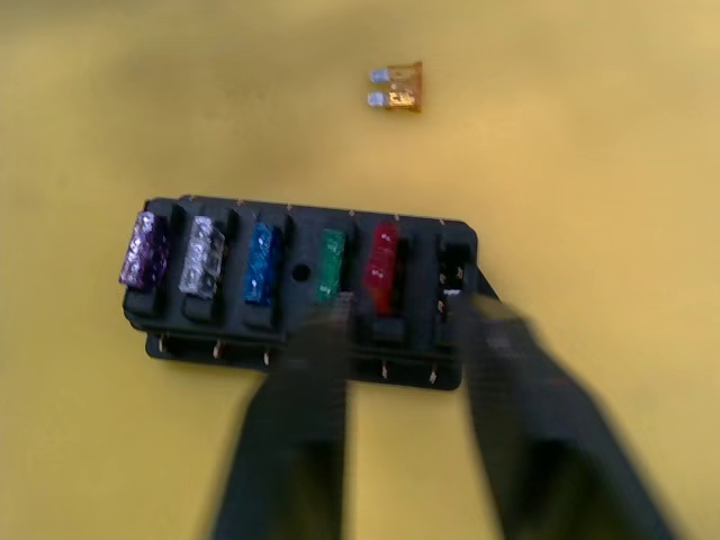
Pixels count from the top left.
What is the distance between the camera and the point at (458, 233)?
5.1 in.
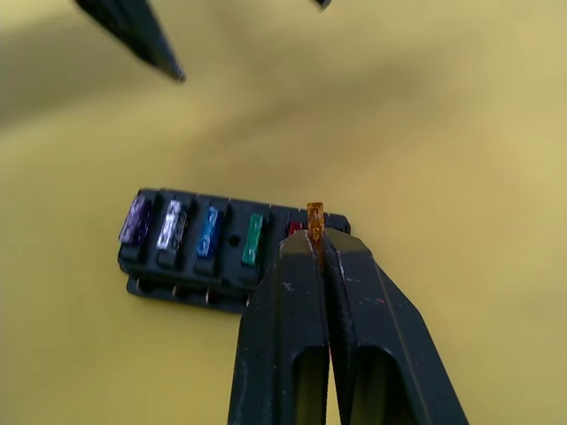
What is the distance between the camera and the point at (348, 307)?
2.5 in.
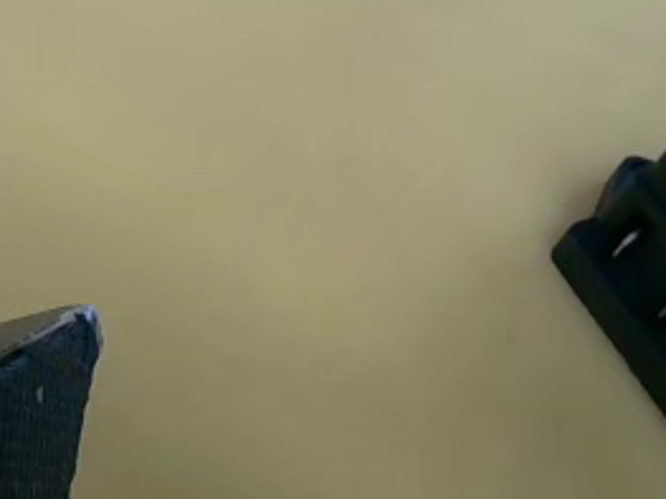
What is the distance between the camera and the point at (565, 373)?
6.4 in.
